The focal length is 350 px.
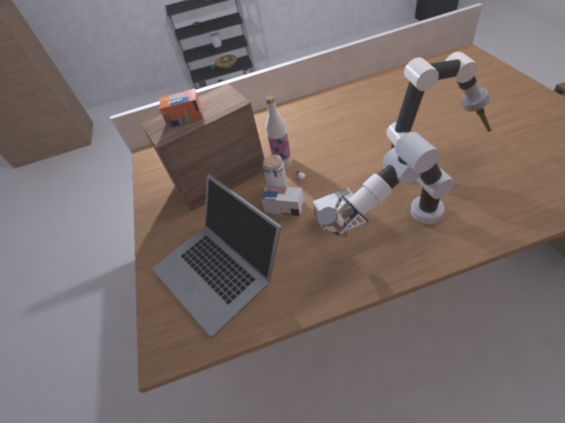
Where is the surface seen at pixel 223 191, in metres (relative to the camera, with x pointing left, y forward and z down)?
(0.188, 1.108, -0.065)

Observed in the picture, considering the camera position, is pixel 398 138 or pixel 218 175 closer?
pixel 398 138

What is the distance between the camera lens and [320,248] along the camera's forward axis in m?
1.140

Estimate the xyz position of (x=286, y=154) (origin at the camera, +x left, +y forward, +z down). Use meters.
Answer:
(-0.013, 1.361, -0.222)

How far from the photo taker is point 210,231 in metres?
1.237

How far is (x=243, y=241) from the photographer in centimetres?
110.8

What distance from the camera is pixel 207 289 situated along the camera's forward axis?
109.2 centimetres

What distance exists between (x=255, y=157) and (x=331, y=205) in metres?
0.376

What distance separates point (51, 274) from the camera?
2.195 meters

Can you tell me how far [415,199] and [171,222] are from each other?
863 mm

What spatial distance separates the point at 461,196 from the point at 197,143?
0.896 meters

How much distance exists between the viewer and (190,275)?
44.62 inches

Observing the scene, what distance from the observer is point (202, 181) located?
1.269m

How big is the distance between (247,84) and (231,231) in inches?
30.66

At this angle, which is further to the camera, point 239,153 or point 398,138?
point 239,153

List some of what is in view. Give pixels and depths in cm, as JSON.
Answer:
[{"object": "laptop", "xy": [222, 259], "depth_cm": 115.4}, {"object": "bottle", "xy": [277, 133], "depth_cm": 127.3}, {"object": "box", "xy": [180, 108], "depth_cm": 110.9}]

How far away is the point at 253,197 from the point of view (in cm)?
132.8

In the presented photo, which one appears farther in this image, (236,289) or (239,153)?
(239,153)
